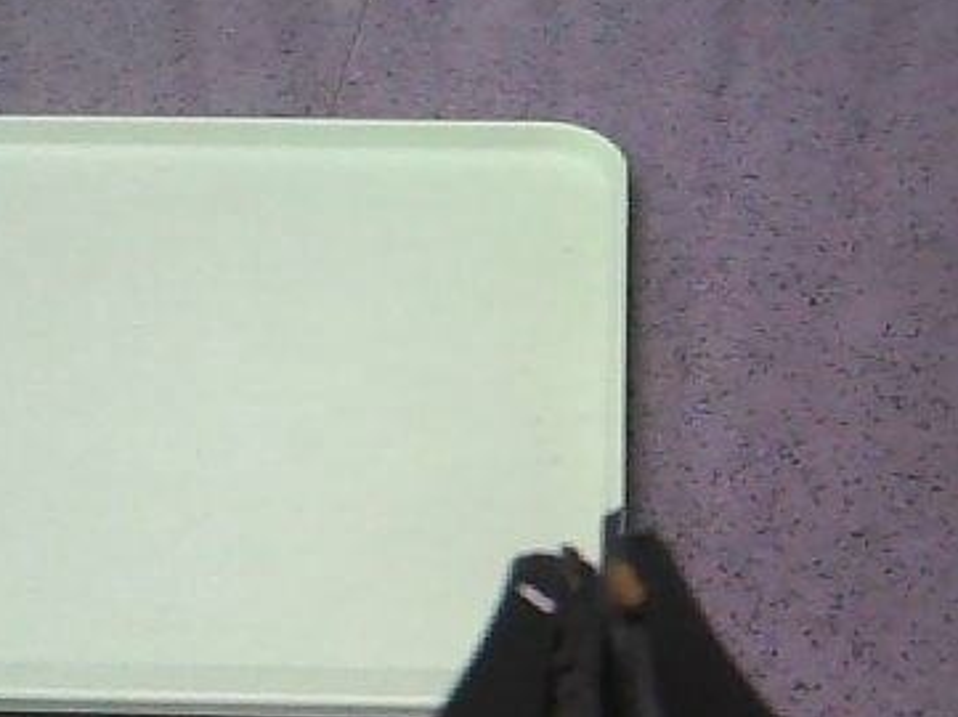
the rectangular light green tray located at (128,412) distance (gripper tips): 31 cm
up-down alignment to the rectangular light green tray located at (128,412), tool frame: down by 10 cm
